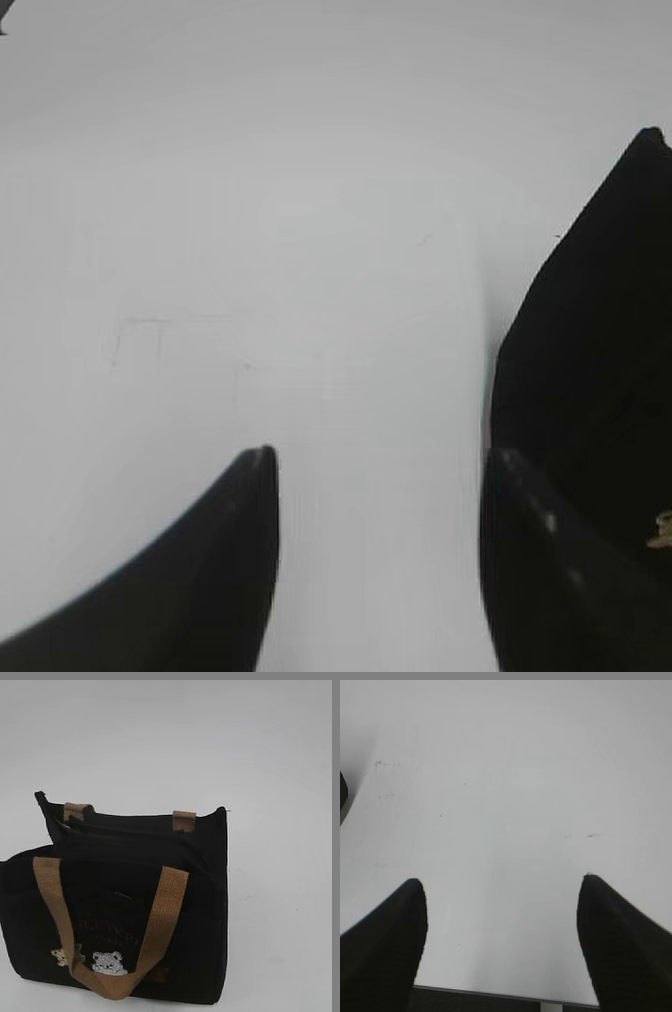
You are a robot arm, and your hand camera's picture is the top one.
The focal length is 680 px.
depth excess of point (444, 387) over point (329, 639):
0.106 m
measured depth of point (407, 414):
0.436 m
the bag at (618, 352) range from camera:
0.302 m
Euclidean distance point (407, 414) to the bag at (618, 352):
0.162 m
front-most of point (613, 58), point (489, 326):
point (489, 326)
farther item, point (154, 337) vs point (246, 97):
point (246, 97)
dist point (246, 97) to point (489, 326):
0.359 m
